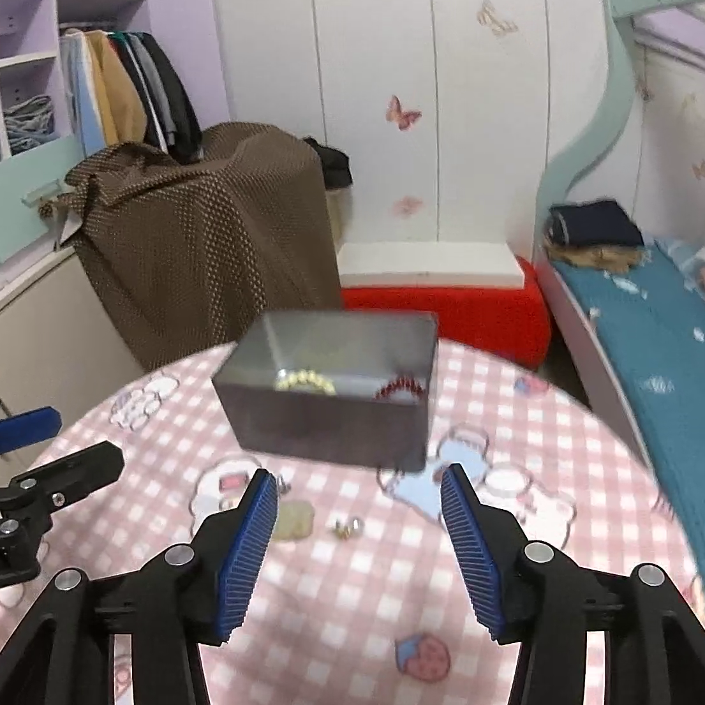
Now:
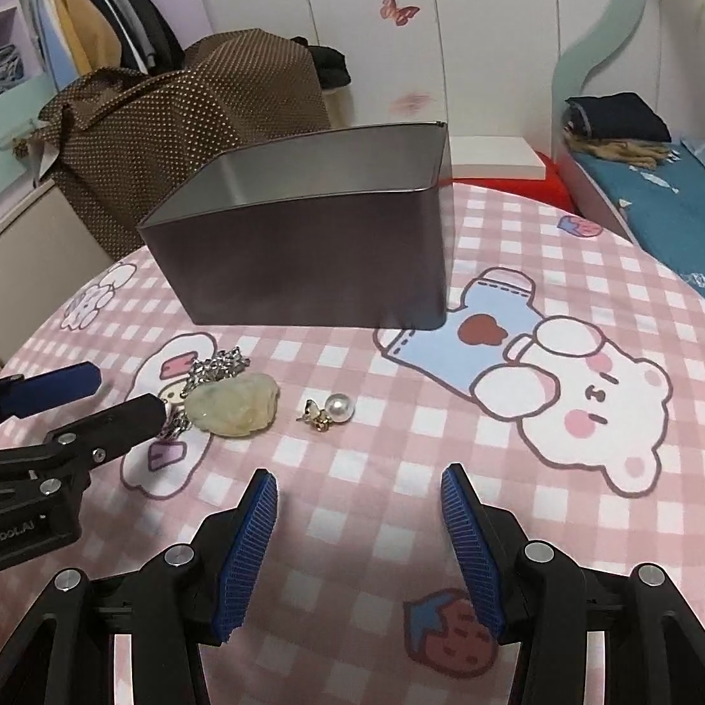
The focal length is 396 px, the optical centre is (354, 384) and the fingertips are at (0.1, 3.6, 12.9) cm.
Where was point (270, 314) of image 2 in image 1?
[303, 451]
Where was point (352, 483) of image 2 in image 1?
[364, 572]
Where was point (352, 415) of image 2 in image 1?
[364, 531]
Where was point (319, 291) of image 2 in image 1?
[341, 445]
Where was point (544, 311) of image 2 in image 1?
[492, 461]
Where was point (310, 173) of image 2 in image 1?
[331, 342]
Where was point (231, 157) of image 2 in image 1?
[272, 320]
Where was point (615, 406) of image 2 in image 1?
[533, 527]
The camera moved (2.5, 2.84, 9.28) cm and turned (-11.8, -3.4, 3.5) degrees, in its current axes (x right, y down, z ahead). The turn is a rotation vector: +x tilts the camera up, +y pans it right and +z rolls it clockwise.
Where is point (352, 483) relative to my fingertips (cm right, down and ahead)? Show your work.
Match in image 1: (364, 572)
Lens distortion: too large to triangulate
Estimated depth ~ 13.9 cm
Right of the camera = (x - centre x) * depth / focal length = (352 - 354) * 13.9 / 396 = -0.1 cm
Down from the camera = (y - centre y) * depth / focal length = (483 - 384) * 13.9 / 396 = 3.5 cm
From the fingertips = (right, down, depth) - fingertips = (-0.1, 3.5, 13.9) - (0.1, 3.6, 12.9) = (-0.2, -0.1, 1.0) cm
Between the fingers? maybe
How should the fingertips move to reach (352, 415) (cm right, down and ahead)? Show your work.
Match in image 1: (364, 531)
Lens distortion: small
With the camera's turn undone = (364, 531) rotated by (11.8, 3.4, -3.5) degrees = (393, 443)
Shift in x = 393 - 352 = 41 px
Pixels from centre = 393 - 354 = 39 px
Depth = (focal length * move right - pixels from centre * move ahead) / shift = (396 * 2.5 - 39 * 9.28) / 41 = (990 - 361.92) / 41 = 628.08 / 41 = 15.3 cm
Right of the camera = (x - centre x) * depth / focal length = (352 - 354) * 15.3 / 396 = -0.1 cm
Down from the camera = (y - centre y) * depth / focal length = (415 - 384) * 15.3 / 396 = 1.2 cm
From the fingertips = (right, down, depth) - fingertips = (-0.1, 1.2, 15.3) - (0.1, 3.6, 12.9) = (-0.2, -2.4, 2.4) cm
Between the fingers? no
